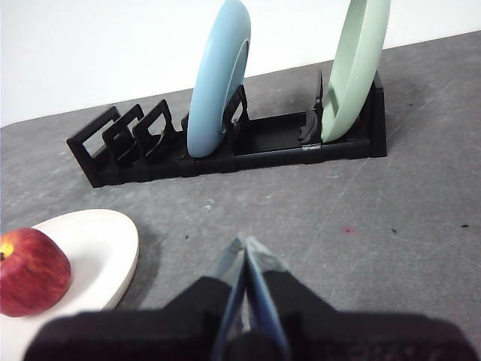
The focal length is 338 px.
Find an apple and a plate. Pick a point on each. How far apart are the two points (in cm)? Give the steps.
Apple: at (30, 273), depth ~ 27.7 cm
Plate: at (102, 249), depth ~ 35.9 cm
Offset in the image plane ~ 2.3 cm
Depth offset = 35.9 - 27.7 = 8.2 cm
Straight-line distance = sqrt(offset in the image plane**2 + depth offset**2) = sqrt(2.3**2 + 8.2**2) = 8.5 cm
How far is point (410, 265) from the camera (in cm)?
25.2
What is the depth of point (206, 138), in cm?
38.8
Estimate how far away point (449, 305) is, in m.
0.220
